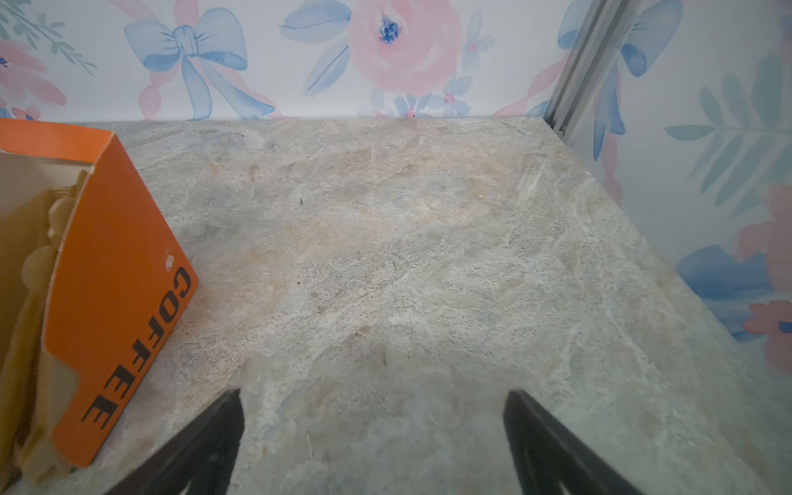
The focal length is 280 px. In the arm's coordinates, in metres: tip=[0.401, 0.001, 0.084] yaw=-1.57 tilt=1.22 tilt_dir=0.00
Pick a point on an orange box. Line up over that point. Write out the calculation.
Orange box: at (125, 279)
Where the gripper would land: (372, 448)
Error right in the picture ~ -0.121 m
Error up in the picture ~ 0.055 m
Picture right, in the arm's axes = (cos(yaw), sin(yaw)) = (cos(-1.57), sin(-1.57)) = (0.001, -1.000)
Picture up, in the arm's axes = (-sin(yaw), cos(yaw)) = (1.000, 0.001)
Move = error right * picture right + error up * picture up = -0.121 * (0.001, -1.000) + 0.055 * (1.000, 0.001) = (0.055, 0.121) m
Target = tip + move = (0.401, 0.001) + (0.055, 0.121) = (0.456, 0.122) m
Distance to move = sqrt(0.055**2 + 0.121**2) = 0.133 m
Lined up before the move (within 0.02 m)? 0.133 >= 0.02, so no
